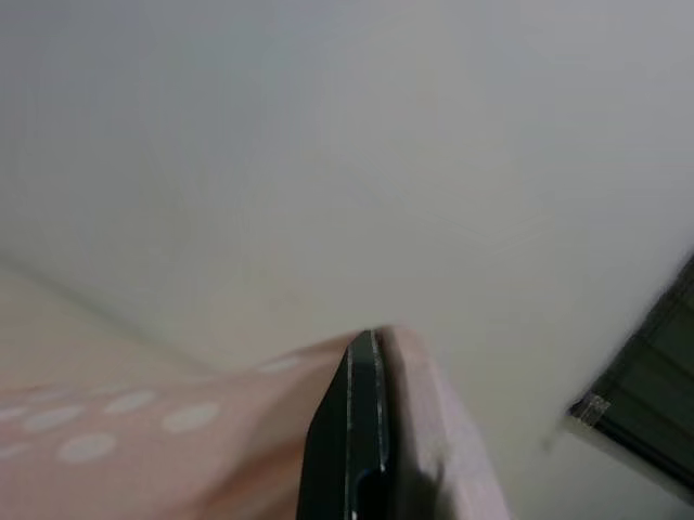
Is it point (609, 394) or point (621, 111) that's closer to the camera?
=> Point (621, 111).
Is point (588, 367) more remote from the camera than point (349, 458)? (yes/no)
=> Yes.
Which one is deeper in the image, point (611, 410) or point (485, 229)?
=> Point (611, 410).
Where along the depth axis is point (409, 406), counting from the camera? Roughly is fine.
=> About 79 mm.
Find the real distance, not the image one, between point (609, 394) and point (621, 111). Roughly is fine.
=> About 633 mm.
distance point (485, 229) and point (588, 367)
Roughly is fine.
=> About 427 mm.
